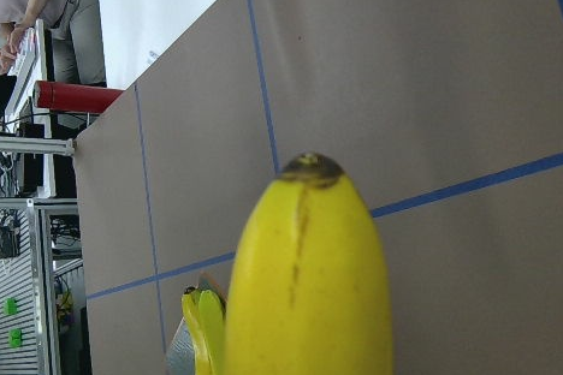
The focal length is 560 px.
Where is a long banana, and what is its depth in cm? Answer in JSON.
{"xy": [309, 368], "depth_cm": 11.6}
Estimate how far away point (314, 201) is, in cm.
12.8
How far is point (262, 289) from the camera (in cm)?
12.5
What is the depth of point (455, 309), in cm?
53.4
